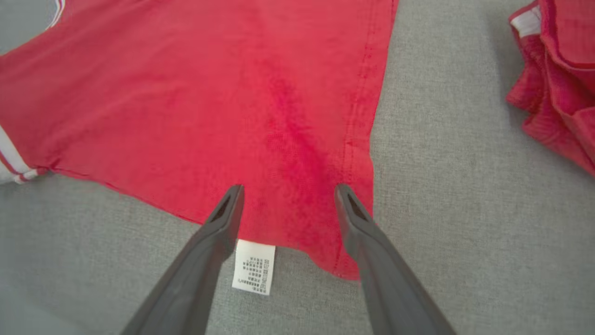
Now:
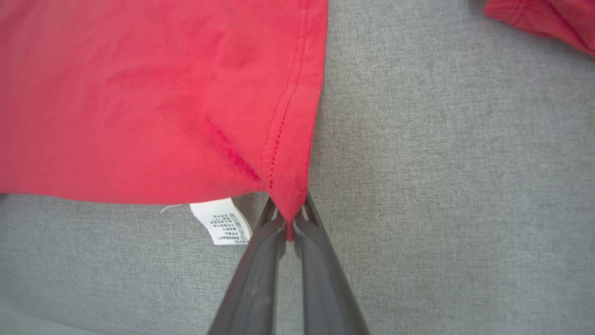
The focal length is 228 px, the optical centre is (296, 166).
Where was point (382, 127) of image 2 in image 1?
[426, 207]
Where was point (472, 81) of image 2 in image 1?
[505, 184]
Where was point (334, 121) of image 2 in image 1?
[387, 193]
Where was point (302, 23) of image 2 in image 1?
[369, 101]
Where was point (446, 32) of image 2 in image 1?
[488, 137]
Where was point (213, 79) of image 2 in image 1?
[284, 132]
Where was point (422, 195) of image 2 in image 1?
[453, 273]
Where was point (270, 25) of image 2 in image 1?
[342, 97]
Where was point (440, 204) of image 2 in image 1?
[466, 284]
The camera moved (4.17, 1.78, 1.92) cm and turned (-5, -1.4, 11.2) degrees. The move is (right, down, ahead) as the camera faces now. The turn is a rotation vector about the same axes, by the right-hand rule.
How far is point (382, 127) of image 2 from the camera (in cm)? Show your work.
Same point in image 1: (426, 207)
Lens distortion: small
With the camera's turn undone = (426, 207) rotated by (5, 1.4, -11.2) degrees = (436, 161)
Disparity in x = 436 − 382 = 54 px
Pixels from centre = 436 − 296 = 140 px
Depth = (focal length × move right − pixels from centre × move ahead) / disparity = (228 × 4.17 − 140 × 1.92) / 54 = (950.76 − 268.8) / 54 = 681.96 / 54 = 12.6 cm
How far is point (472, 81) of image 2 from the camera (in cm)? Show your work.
Same point in image 1: (505, 184)
Lens distortion: too large to triangulate
Depth by eye ≈ 11.7 cm
